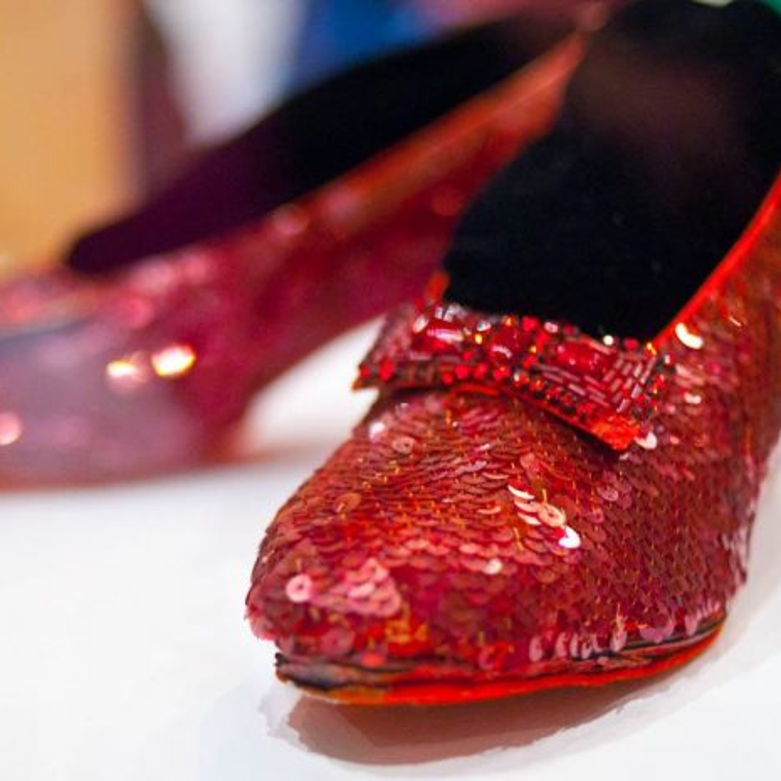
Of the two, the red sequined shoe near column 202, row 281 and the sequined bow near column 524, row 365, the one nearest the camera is the sequined bow.
